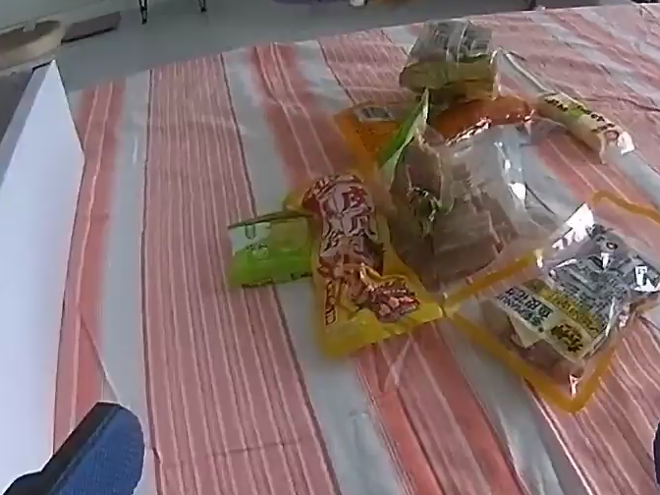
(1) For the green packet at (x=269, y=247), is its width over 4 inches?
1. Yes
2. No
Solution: 2
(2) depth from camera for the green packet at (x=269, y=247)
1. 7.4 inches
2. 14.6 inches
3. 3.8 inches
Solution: 2
